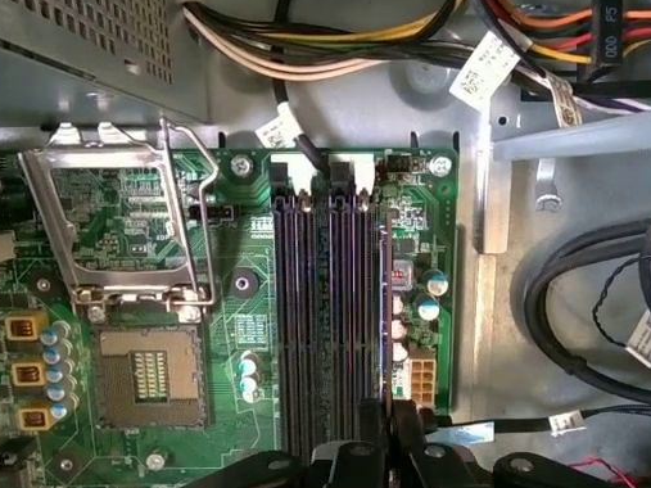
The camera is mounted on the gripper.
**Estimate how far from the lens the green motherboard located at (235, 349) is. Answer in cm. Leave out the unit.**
19.9

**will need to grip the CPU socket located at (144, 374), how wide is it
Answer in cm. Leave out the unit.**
4.2

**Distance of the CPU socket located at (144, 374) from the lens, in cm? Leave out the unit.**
19.9

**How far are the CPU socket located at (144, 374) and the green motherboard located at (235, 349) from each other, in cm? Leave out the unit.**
3.7

